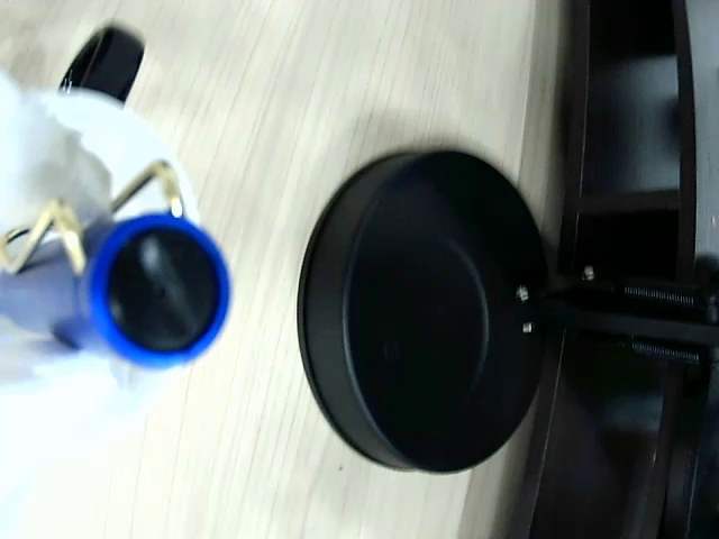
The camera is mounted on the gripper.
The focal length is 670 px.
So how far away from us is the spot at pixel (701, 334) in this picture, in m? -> The camera is 0.25 m from the spot at pixel (701, 334).
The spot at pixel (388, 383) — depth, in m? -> Depth: 0.30 m.
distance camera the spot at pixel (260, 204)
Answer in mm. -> Its depth is about 266 mm.
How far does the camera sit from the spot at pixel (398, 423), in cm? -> 30 cm, roughly.
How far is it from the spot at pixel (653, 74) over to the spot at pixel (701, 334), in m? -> Roughly 0.24 m.
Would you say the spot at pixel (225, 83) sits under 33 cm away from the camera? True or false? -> True.
